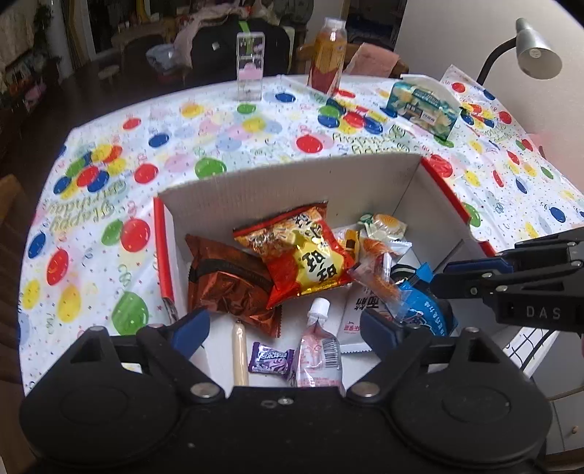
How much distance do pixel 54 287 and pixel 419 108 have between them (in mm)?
721

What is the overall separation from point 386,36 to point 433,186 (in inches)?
145.42

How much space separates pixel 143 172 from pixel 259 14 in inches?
79.09

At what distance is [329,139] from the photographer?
1.447 feet

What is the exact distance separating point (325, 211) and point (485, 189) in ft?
1.244

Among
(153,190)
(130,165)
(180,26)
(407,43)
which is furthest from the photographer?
(180,26)

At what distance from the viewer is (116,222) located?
0.309 m

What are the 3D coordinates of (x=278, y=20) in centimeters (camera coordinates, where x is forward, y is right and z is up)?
(152.3, -6.2, 171.8)

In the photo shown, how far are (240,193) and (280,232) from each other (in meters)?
0.051

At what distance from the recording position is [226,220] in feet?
0.839

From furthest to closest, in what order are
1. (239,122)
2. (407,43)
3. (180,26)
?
(180,26), (407,43), (239,122)

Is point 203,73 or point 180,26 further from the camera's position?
point 180,26

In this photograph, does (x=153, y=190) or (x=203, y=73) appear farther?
(x=203, y=73)

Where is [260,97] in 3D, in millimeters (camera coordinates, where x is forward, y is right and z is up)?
(499, -54, 312)

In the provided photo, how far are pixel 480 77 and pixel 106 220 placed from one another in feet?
3.389

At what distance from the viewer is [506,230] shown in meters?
0.372

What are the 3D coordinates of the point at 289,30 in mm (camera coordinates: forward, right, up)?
(1529, 20, 1602)

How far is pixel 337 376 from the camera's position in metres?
0.176

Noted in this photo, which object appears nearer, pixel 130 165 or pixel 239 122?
pixel 130 165

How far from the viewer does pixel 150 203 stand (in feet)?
1.087

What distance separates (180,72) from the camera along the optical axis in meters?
1.845

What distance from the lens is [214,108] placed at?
475mm

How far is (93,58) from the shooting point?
2.748 meters
